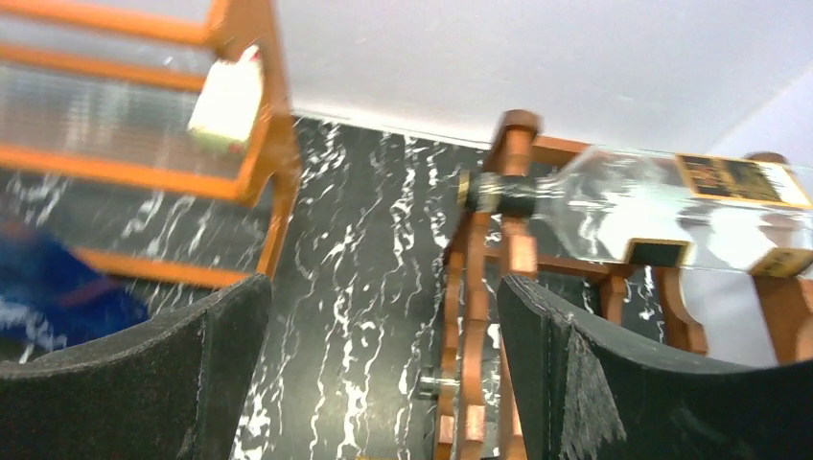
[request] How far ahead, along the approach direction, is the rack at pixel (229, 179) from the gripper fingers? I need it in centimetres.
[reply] 21.0
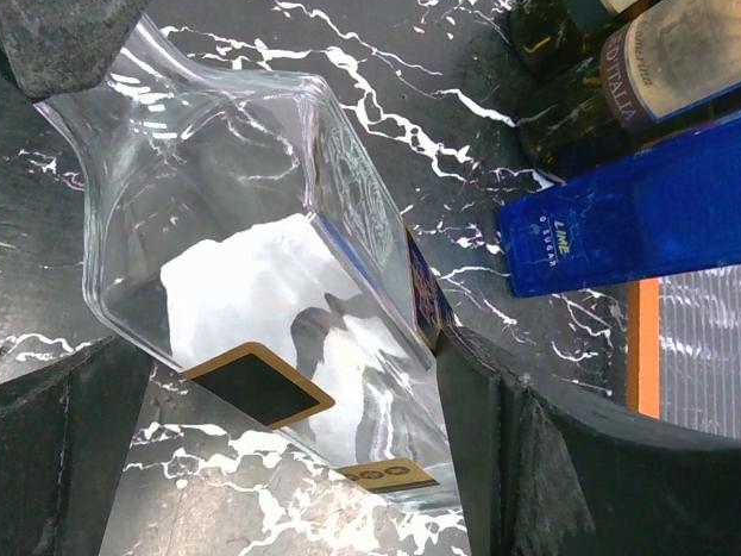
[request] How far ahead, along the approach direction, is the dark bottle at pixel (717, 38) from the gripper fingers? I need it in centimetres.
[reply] 13.8
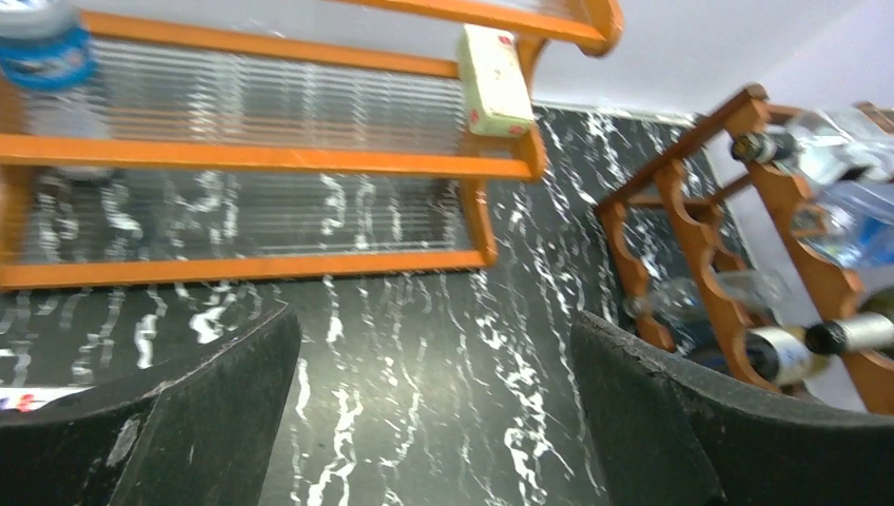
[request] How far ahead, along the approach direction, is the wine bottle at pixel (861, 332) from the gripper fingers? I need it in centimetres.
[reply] 10.8
